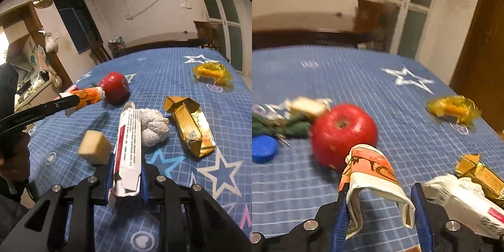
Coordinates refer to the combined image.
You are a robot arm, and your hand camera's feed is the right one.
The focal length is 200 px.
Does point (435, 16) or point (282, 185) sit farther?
point (435, 16)

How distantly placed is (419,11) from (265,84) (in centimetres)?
231.3

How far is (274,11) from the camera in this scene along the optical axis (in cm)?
156.6

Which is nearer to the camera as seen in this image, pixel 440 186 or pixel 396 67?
pixel 440 186

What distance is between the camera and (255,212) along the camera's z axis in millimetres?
162

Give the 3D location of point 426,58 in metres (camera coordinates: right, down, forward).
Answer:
(0.645, -0.924, 2.463)

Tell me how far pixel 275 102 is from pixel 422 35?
7.877 ft

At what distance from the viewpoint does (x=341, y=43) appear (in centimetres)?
95.3

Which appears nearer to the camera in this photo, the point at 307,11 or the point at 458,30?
the point at 307,11

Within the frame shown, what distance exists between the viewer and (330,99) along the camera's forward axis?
365 millimetres

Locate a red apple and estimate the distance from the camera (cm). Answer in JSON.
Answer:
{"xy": [344, 135], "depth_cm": 20.5}

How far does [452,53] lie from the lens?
6.669 feet

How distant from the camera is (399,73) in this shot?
21.58 inches

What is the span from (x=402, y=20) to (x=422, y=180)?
7.736ft

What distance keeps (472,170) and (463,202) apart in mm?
88

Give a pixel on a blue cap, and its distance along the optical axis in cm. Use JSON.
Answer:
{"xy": [263, 148], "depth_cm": 21.9}

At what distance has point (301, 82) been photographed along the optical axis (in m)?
0.397

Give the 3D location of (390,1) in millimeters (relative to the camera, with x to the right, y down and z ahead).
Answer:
(145, -1467, 1956)

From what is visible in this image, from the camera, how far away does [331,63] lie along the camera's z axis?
0.509m
